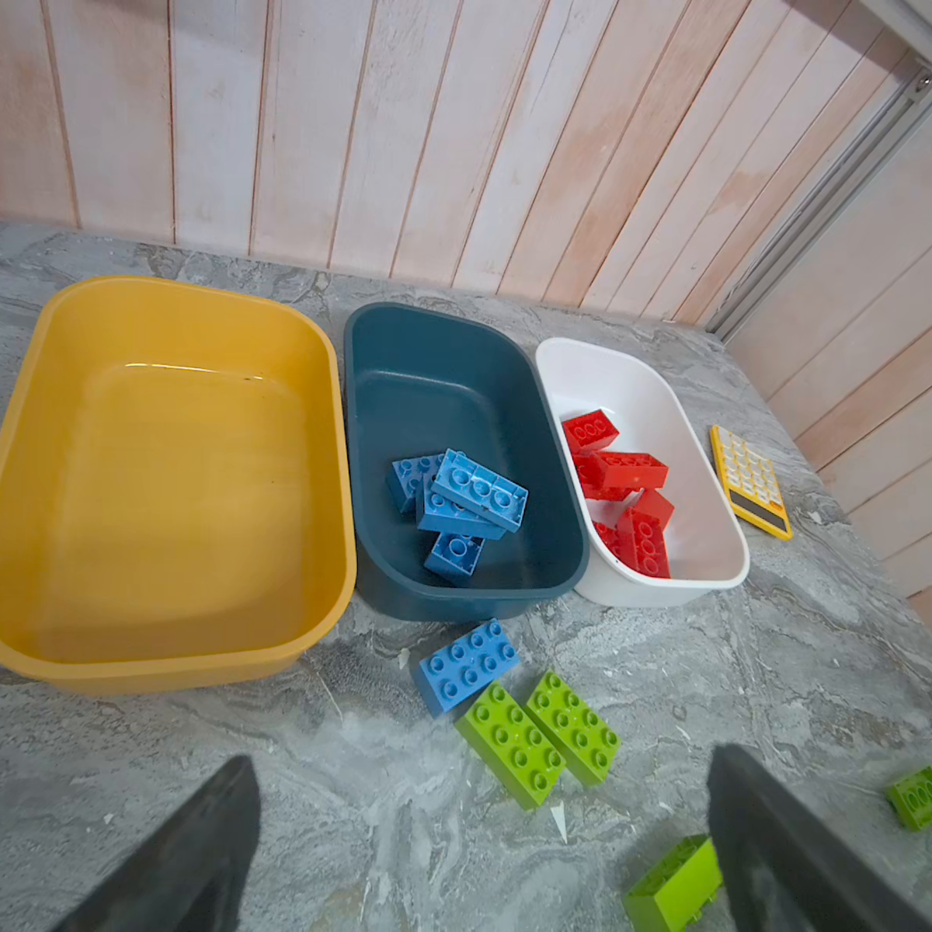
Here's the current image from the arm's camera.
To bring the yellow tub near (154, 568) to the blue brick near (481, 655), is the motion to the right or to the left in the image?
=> right
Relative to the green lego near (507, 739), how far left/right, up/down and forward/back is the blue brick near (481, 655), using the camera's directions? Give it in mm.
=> left: 16 mm, then up: 38 mm, then forward: 28 mm
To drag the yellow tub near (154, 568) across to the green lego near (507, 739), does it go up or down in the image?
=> down
